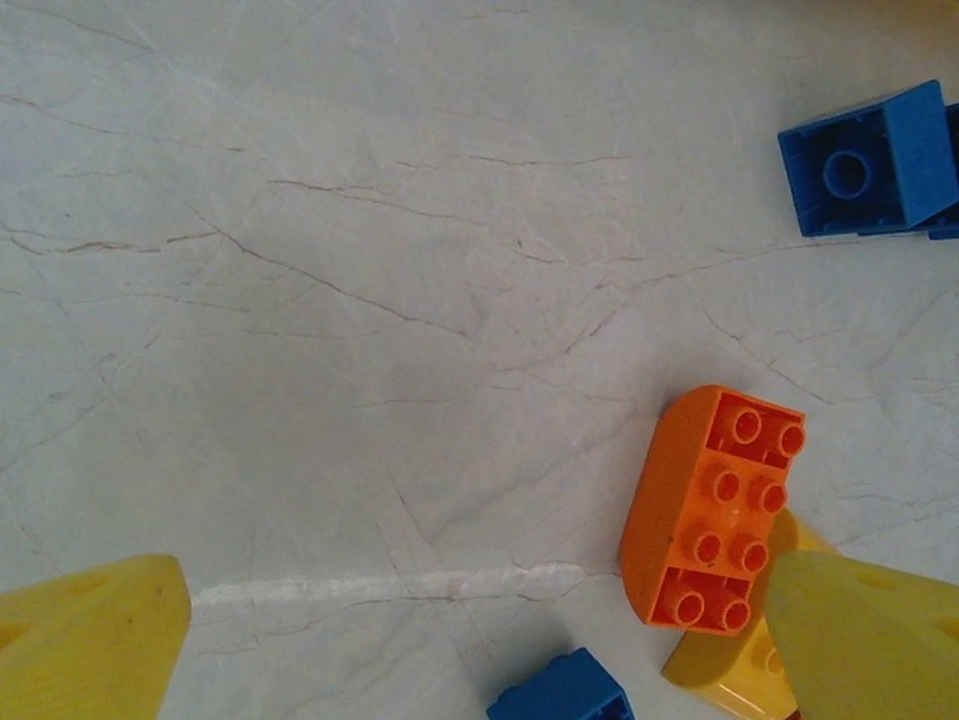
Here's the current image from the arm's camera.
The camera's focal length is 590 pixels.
Leave the leftmost of the two items and take the other. Which one gets taken, the orange brick located at (694, 551) or the blue brick located at (871, 171)?
The blue brick.
If you widened the canvas to add room next to the orange brick located at (694, 551) on the side away from the blue brick located at (871, 171), which edge would you extend, right or left?
Left.
Compared with the orange brick located at (694, 551), does the blue brick located at (871, 171) have more room between it and the photo's bottom edge?
Yes.
